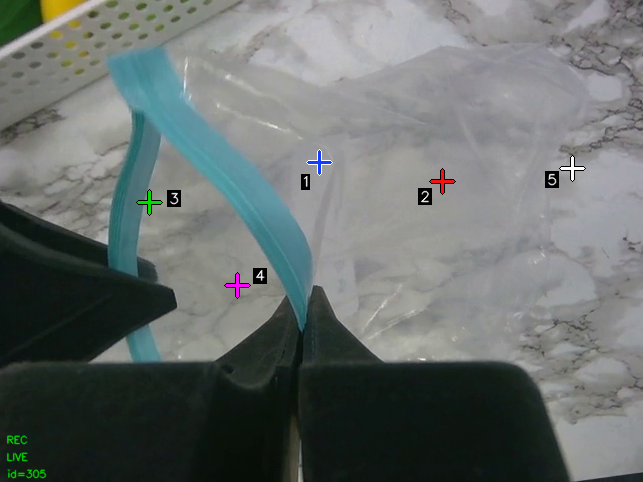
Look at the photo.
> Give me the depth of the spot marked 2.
33.7 centimeters
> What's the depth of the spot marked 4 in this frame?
34.0 centimeters
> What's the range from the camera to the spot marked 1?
33.8 centimeters
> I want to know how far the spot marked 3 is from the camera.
34.0 centimeters
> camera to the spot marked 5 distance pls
33.5 centimeters
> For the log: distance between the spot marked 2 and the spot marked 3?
25.3 centimeters
